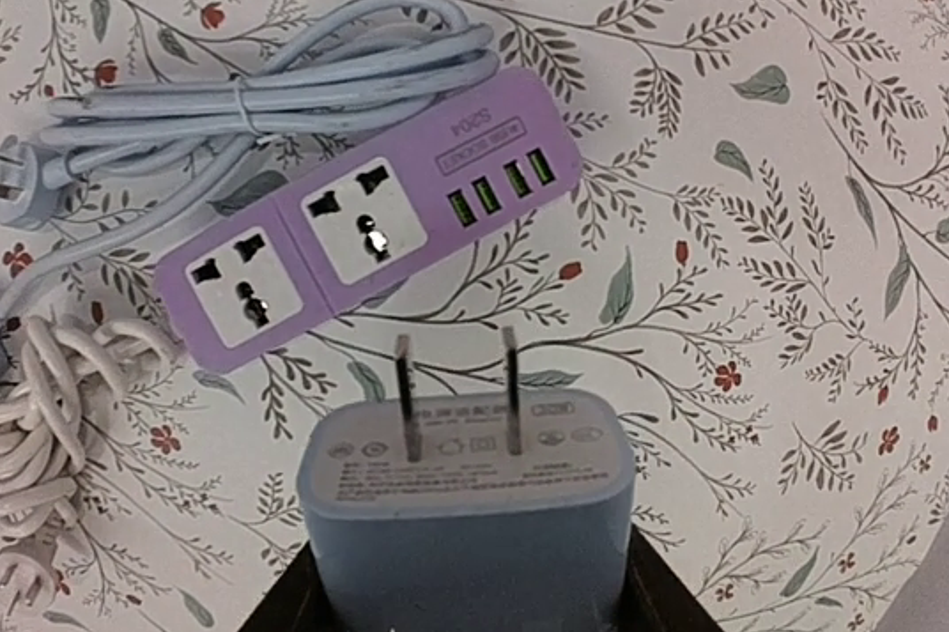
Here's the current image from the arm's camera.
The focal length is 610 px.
A straight line from the smooth purple power strip seen at <434, 222> to the socket seen at <365, 211> would be 2.4 centimeters long.
In terms of distance to the camera, between the floral table seen at <822, 231> and the smooth purple power strip seen at <434, 222> the larger belongs to the floral table.
As far as I can tell, the boxy blue-grey plug seen at <464, 516> is 6.3 centimeters from the camera.
Measured from the camera, the socket seen at <365, 211> is 20.4 centimeters away.
